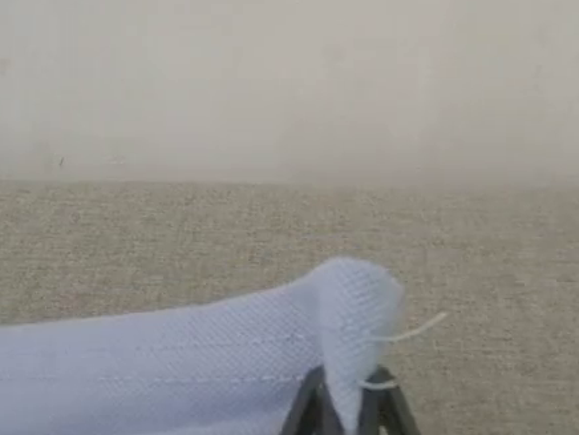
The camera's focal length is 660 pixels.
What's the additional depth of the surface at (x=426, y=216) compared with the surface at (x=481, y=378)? about 8.8 centimeters
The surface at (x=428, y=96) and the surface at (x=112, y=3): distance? about 16.8 centimeters
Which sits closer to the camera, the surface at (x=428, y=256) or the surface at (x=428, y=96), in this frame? the surface at (x=428, y=256)
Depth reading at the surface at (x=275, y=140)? about 39.0 centimeters
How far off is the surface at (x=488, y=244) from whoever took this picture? about 29.8 centimeters
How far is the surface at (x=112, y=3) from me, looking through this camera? about 34.2 centimeters
